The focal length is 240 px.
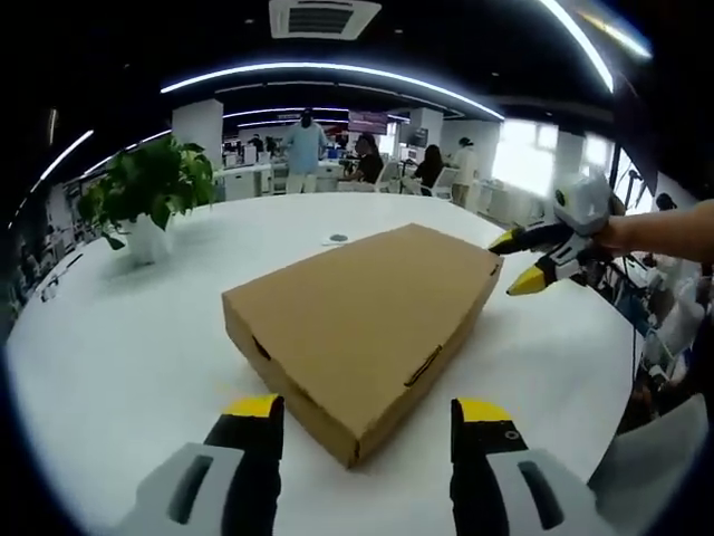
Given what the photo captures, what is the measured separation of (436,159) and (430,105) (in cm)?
335.0

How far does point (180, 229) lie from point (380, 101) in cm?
605.0

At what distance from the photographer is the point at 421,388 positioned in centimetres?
14.3

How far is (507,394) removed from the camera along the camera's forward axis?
0.685 feet

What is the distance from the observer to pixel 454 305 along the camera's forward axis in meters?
0.180

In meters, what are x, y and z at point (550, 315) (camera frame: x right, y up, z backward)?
(0.342, -0.046, -0.343)

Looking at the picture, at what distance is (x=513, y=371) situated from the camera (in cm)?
23.7

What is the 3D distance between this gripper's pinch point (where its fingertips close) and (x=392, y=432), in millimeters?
91

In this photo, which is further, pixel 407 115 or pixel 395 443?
pixel 407 115

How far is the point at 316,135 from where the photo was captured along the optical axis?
2.215 metres

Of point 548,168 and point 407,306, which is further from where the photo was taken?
point 548,168

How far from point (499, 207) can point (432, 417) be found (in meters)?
4.631

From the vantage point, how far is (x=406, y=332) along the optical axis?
0.481 ft

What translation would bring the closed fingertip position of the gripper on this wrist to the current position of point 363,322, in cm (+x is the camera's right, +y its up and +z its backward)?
(-0.1, 3.0, -2.7)

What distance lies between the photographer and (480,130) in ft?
12.978

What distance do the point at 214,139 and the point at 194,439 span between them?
5971mm

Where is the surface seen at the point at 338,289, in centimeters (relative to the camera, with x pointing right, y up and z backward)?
(-2.2, 0.1, -17.8)

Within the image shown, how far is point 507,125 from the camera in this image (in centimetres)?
333.9

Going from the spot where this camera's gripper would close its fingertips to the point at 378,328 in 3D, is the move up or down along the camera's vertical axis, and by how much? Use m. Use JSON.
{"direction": "up", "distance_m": 0.026}

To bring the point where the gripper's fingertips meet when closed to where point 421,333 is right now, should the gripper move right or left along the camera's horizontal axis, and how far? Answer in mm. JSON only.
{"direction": "right", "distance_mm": 37}

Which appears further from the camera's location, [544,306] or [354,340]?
[544,306]

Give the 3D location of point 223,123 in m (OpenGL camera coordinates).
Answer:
(-3.832, 4.437, -4.150)

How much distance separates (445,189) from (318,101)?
446.4 cm

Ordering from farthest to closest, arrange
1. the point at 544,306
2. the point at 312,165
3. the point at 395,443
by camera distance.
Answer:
the point at 312,165 → the point at 544,306 → the point at 395,443

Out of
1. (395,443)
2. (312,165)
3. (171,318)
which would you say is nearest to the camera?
(395,443)

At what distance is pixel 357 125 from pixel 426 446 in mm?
3430

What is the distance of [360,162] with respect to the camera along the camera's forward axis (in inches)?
95.59
